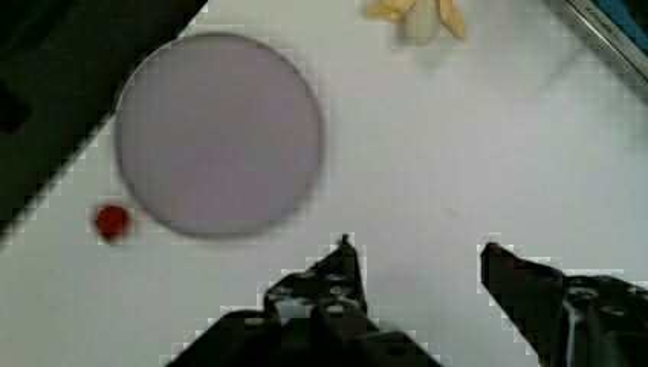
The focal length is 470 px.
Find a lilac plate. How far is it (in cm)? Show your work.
Position in the image: (220, 133)
Edges: (115, 135), (323, 135)
Size in pixels = 323 - 115 = 208 px
True size ≈ 20.8 cm
Distance = focal length · true size / size in pixels = 470 · 20.8 / 208 = 47.0 cm
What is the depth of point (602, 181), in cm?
51.0
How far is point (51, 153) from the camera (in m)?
1.292
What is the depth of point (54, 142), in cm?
129.2
